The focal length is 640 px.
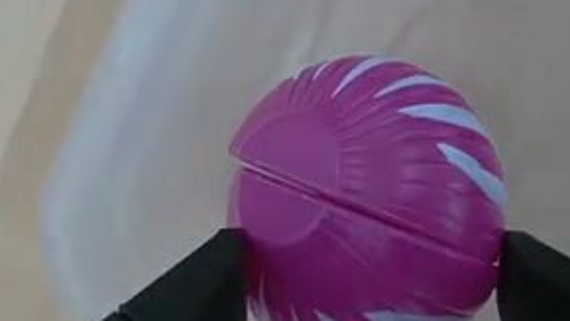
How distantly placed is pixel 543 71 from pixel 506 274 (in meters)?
0.072

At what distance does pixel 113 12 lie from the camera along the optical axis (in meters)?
0.164

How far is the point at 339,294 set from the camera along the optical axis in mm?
96

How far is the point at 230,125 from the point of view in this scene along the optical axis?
6.40 inches

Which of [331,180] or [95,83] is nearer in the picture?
[331,180]

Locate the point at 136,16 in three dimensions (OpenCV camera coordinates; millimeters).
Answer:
(-37, -36, 163)

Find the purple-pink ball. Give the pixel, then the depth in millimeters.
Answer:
[368,213], 95 millimeters

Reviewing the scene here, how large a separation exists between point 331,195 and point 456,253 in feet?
0.069

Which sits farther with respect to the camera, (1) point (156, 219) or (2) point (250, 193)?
(1) point (156, 219)

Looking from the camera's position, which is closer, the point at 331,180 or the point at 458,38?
the point at 331,180

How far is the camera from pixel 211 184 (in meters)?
0.164

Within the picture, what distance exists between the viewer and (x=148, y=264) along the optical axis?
0.168m

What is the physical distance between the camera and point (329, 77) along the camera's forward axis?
0.108 metres

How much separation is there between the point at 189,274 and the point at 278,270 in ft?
0.057

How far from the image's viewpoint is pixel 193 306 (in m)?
0.078

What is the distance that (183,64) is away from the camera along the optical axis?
0.163 metres

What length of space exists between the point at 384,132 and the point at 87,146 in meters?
0.096

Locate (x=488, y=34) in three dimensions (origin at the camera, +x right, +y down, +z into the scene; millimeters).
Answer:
(50, -31, 152)
